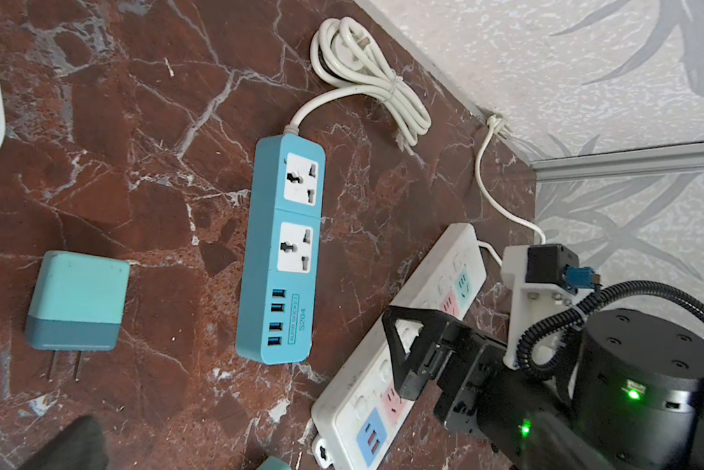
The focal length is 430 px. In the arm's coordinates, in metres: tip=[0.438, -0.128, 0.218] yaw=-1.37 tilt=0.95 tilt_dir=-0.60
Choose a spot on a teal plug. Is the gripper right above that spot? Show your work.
Teal plug: pixel (77, 301)
Where the gripper would land: (59, 340)
Error right in the picture ≈ 0.007 m
Error up in the picture ≈ 0.018 m
Picture right, in the arm's axes = (cos(yaw), sin(yaw)) = (cos(-1.37), sin(-1.37)) = (0.199, -0.980)
Picture up, in the arm's axes = (-sin(yaw), cos(yaw)) = (0.980, 0.199)
Move = error right × picture right + error up × picture up = 0.007 × (0.199, -0.980) + 0.018 × (0.980, 0.199) = (0.019, -0.003) m
New position = tip + move = (0.438, -0.128) + (0.019, -0.003) = (0.457, -0.131) m
Length of the move = √(0.019² + (-0.003)²) = 0.019 m
Lined up (within 0.02 m)? 0.019 < 0.02, so yes
